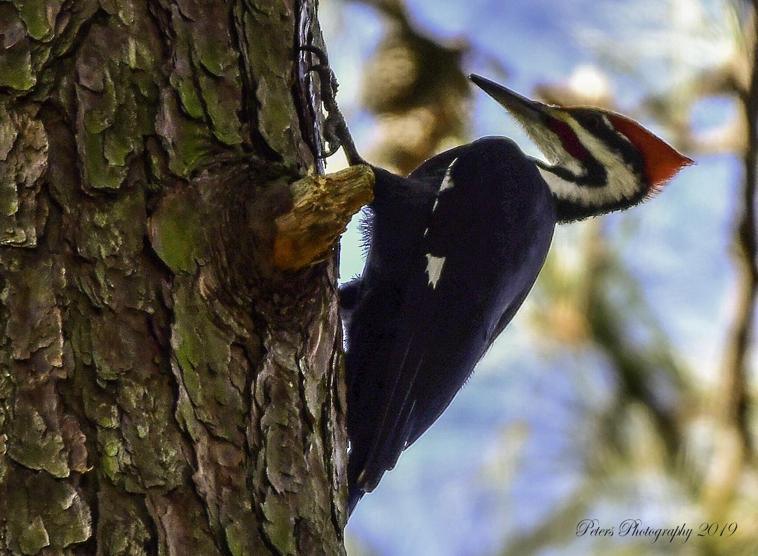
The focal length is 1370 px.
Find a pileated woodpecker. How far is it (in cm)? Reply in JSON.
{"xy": [470, 260], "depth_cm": 84.0}
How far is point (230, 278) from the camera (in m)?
0.646
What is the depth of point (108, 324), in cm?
62.1
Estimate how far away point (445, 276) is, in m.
0.835
